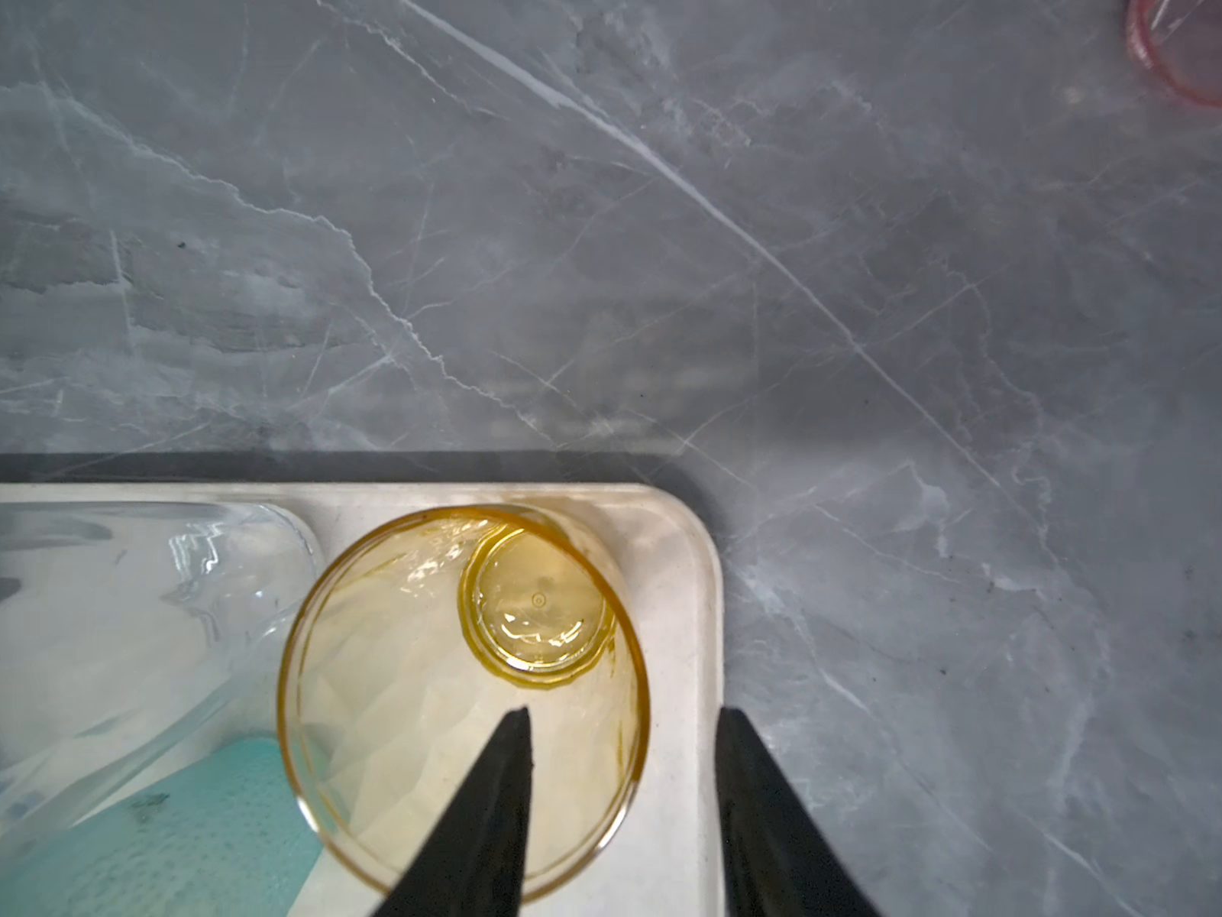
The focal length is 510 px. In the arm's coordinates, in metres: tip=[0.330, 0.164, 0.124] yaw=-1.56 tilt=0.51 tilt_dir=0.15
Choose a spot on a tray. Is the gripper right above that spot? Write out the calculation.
Tray: pixel (678, 571)
Spot straight below the gripper: (635, 590)
Offset right in the picture ≈ 0.017 m
Offset up in the picture ≈ 0.007 m
Picture right, in the arm's axes = (cos(yaw), sin(yaw)) = (cos(-1.56), sin(-1.56)) = (0.011, -1.000)
Picture up, in the arm's axes = (-sin(yaw), cos(yaw)) = (1.000, 0.011)
Move = offset right * picture right + offset up * picture up = 0.017 * (0.011, -1.000) + 0.007 * (1.000, 0.011) = (0.007, -0.017) m
Target = tip + move = (0.330, 0.164) + (0.007, -0.017) = (0.337, 0.147) m
Distance to move = sqrt(0.007^2 + (-0.017)^2) = 0.018 m
Lined up (within 0.02 m)? 0.018 < 0.02, so yes
